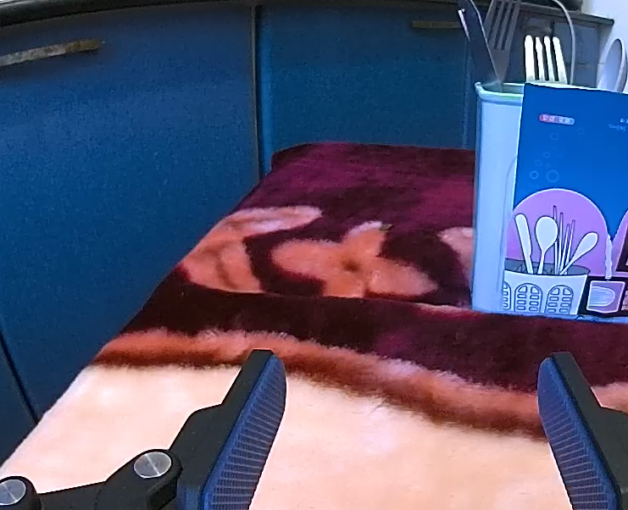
distance camera the blanket-covered table at (428, 491)
A) 0.269m
B) 0.161m
C) 0.096m
=> B) 0.161m
what depth is pixel (491, 300) at
A) 0.263m
B) 0.489m
C) 1.694m
D) 0.910m
=> A) 0.263m
the depth at pixel (414, 346)?
A) 0.112m
B) 0.235m
=> B) 0.235m
